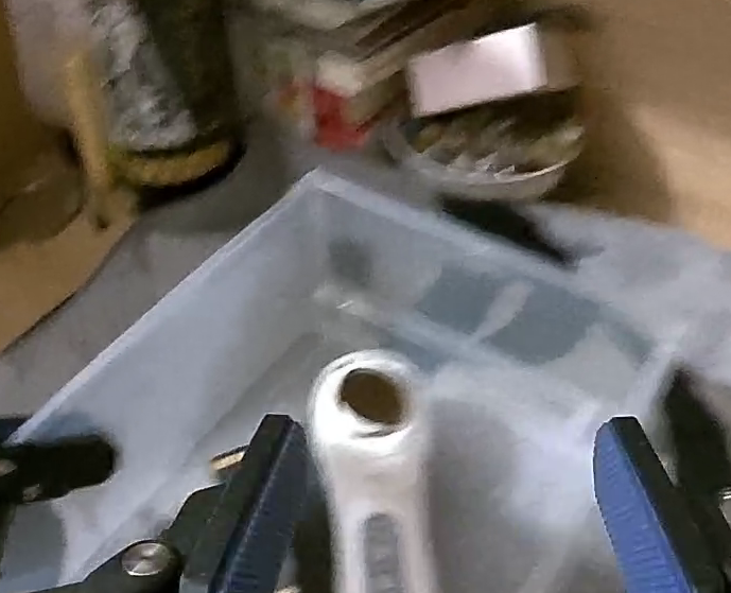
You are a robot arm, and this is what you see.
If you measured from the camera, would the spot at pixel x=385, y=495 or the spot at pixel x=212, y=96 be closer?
The spot at pixel x=385, y=495
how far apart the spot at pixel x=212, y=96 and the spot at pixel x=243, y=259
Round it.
5 inches
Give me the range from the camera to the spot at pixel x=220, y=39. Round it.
12 inches
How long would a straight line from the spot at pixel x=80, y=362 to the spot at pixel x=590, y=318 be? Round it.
9 inches
